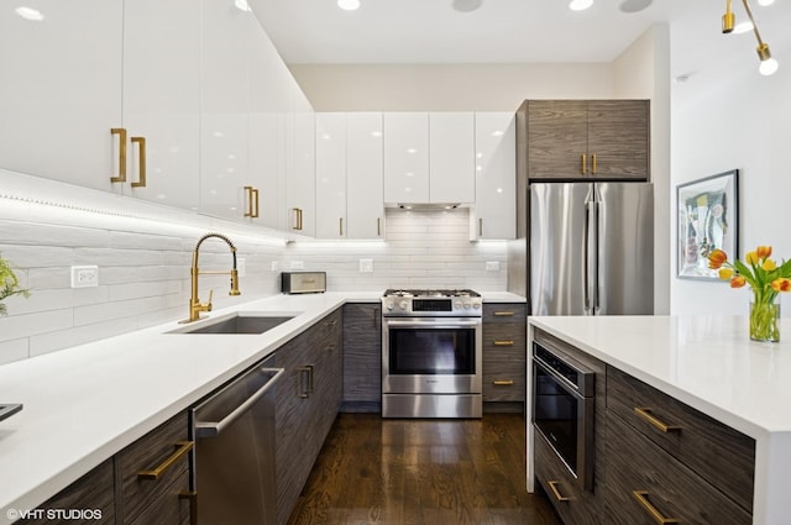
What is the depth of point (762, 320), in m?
1.391
